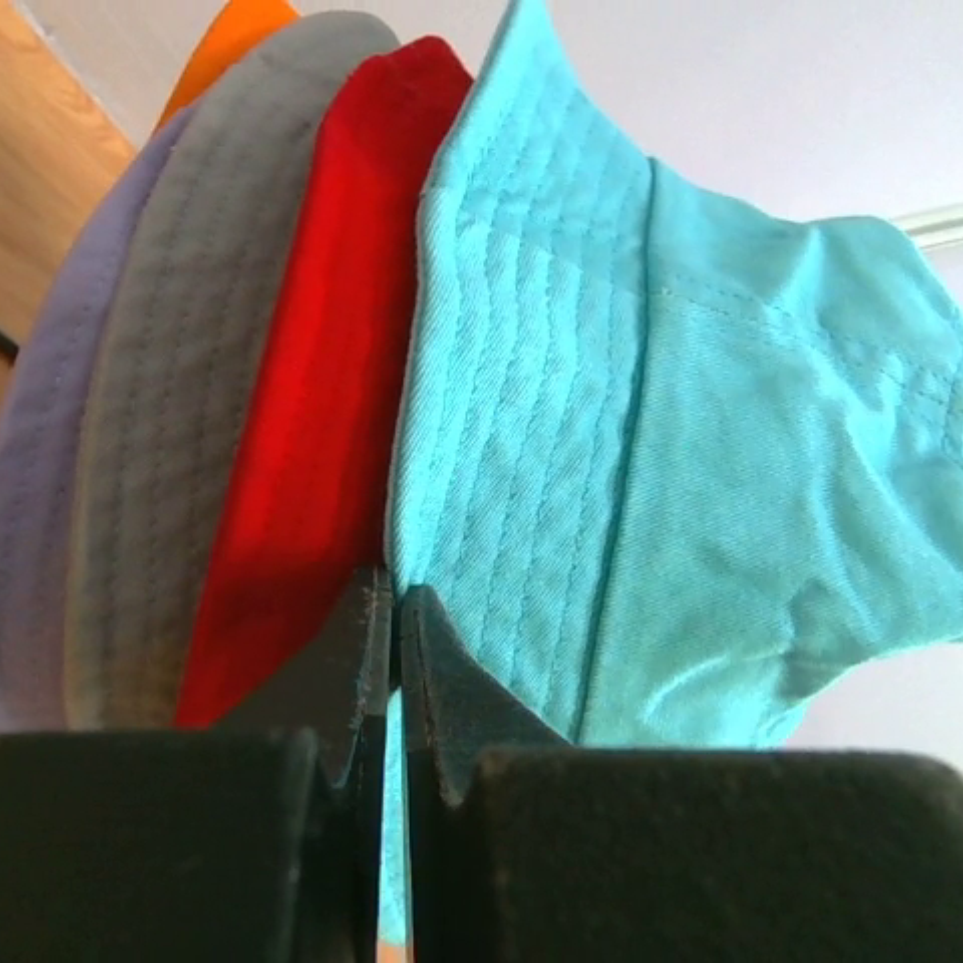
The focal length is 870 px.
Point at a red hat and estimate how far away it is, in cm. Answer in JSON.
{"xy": [299, 532], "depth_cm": 13.1}
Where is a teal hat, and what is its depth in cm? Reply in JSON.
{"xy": [701, 496], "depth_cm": 16.4}
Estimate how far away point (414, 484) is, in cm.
13.8
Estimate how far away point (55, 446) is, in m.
0.146
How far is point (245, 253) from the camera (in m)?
0.149
